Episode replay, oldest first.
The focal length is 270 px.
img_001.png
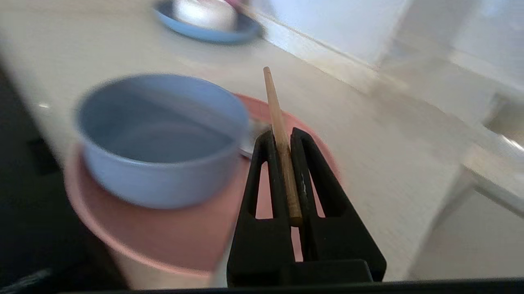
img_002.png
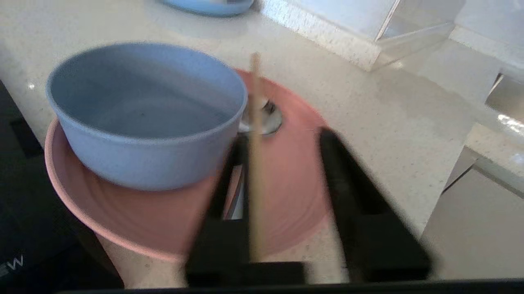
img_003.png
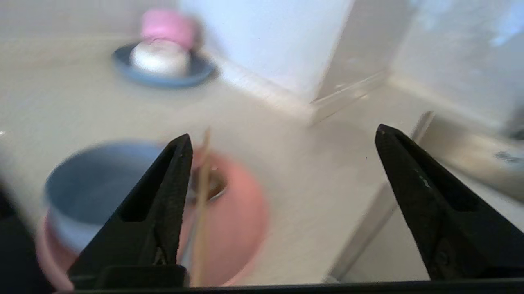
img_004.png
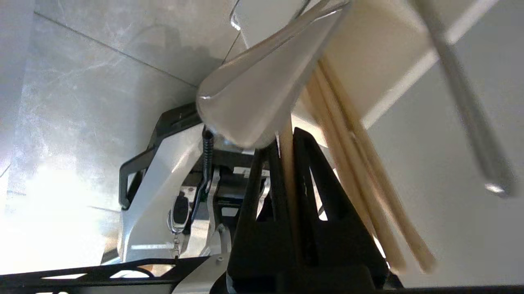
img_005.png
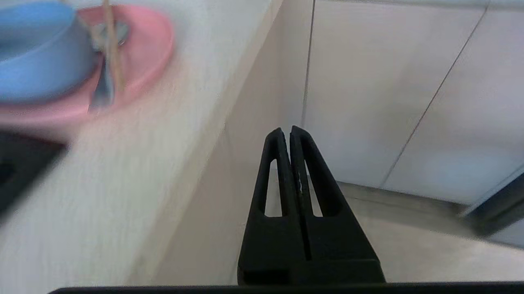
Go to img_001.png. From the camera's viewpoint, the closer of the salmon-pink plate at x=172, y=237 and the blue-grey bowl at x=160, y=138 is the salmon-pink plate.
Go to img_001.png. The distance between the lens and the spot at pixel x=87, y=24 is 418 millimeters.
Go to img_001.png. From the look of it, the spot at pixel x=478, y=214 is 440 millimeters from the camera.
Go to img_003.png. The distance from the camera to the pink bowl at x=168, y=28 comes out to 547 millimeters.
